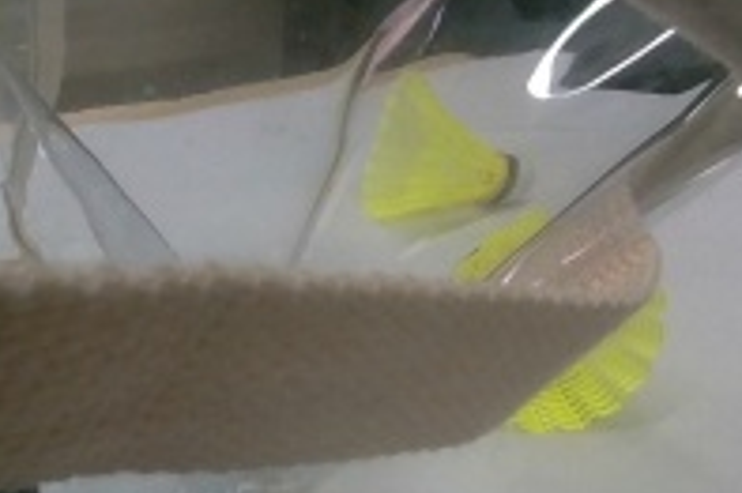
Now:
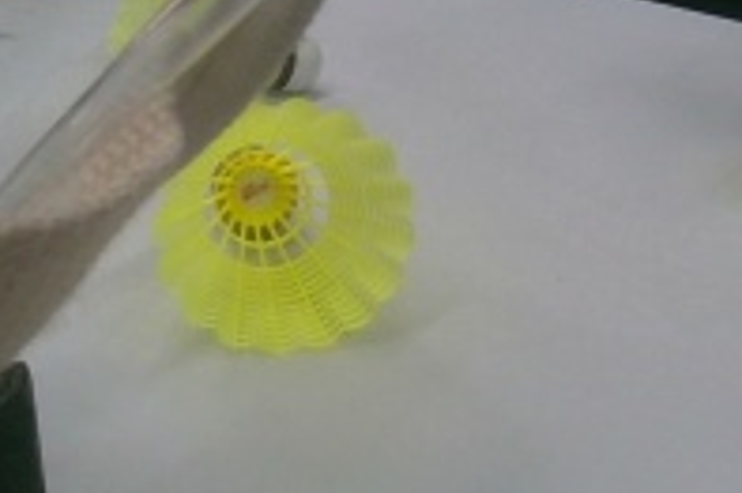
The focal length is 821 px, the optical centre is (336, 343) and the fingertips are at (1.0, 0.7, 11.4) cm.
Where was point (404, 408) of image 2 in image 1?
[655, 487]
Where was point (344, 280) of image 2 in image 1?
[591, 372]
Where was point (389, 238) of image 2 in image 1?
[641, 339]
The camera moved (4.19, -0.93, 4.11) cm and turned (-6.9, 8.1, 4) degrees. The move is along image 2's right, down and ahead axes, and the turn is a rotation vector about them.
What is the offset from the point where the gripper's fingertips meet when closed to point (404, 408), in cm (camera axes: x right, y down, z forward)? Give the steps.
Match in image 1: (655, 487)
Lens distortion: small
With the camera's turn undone = (655, 487) rotated by (6.9, -8.1, -4) degrees = (530, 365)
Disparity in x = 530 - 404 = 126 px
Pixels from centre = 530 - 336 = 194 px
Depth = (focal length × move right - pixels from centre × move ahead) / disparity = (821 × 4.19 - 194 × 4.11) / 126 = (3439.99 - 797.34) / 126 = 2642.65 / 126 = 21.0 cm
Right of the camera = (x - centre x) × depth / focal length = (404 - 336) × 21.0 / 821 = 1.7 cm
Down from the camera = (y - centre y) × depth / focal length = (408 - 343) × 21.0 / 821 = 1.7 cm
Offset = (right, down, depth) - fingertips = (1.7, 1.7, 21.0) - (1.0, 0.7, 11.4) = (0.7, 1.0, 9.6) cm
Would the fingertips close on that exact spot? no
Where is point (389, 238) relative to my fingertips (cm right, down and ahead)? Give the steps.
Match in image 1: (641, 339)
Lens distortion: small
With the camera's turn undone = (641, 339) rotated by (6.9, -8.1, -4) degrees = (512, 225)
Disparity in x = 512 - 389 = 123 px
Pixels from centre = 512 - 336 = 176 px
Depth = (focal length × move right - pixels from centre × move ahead) / disparity = (821 × 4.19 - 176 × 4.11) / 123 = (3439.99 - 723.36) / 123 = 2716.63 / 123 = 22.1 cm
Right of the camera = (x - centre x) × depth / focal length = (389 - 336) × 22.1 / 821 = 1.4 cm
Down from the camera = (y - centre y) × depth / focal length = (238 - 343) × 22.1 / 821 = -2.8 cm
Offset = (right, down, depth) - fingertips = (1.4, -2.8, 22.1) - (1.0, 0.7, 11.4) = (0.4, -3.5, 10.7) cm
Would the fingertips close on that exact spot? no
